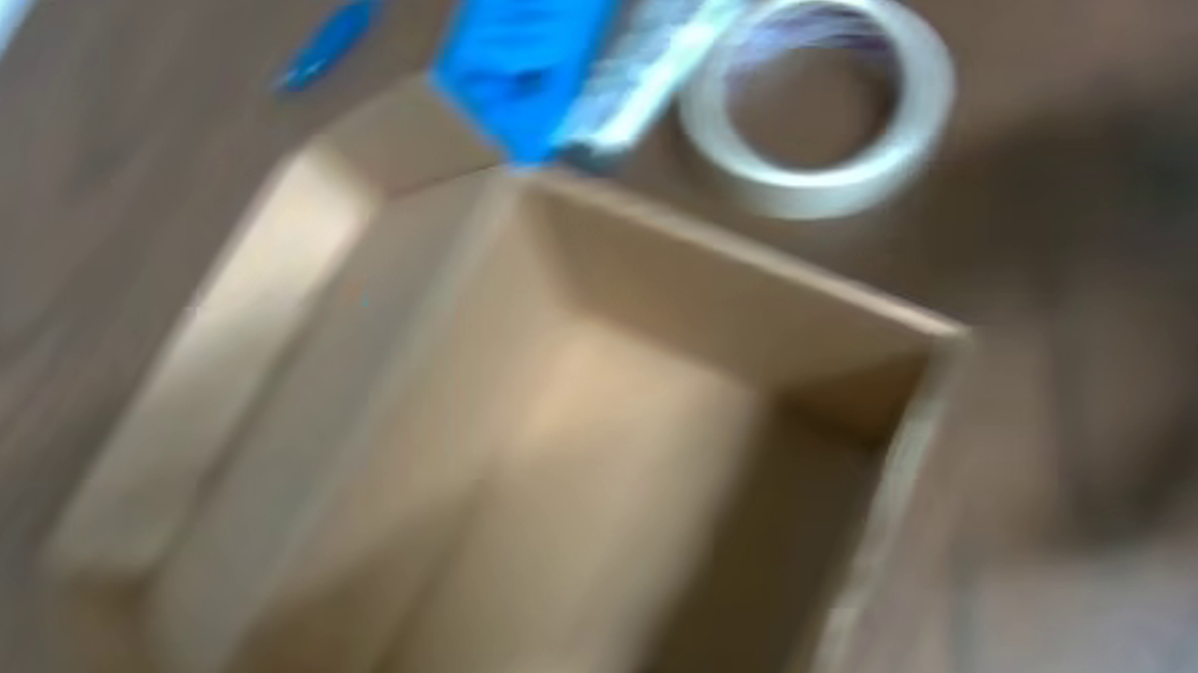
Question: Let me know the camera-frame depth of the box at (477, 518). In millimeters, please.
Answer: About 343 millimeters.

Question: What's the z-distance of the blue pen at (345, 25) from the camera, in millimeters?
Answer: About 420 millimeters.

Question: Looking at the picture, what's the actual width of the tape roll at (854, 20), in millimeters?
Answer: About 109 millimeters.

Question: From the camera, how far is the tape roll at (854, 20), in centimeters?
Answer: About 36.8 centimeters.

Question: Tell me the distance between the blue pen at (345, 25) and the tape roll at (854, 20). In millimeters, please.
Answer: About 234 millimeters.

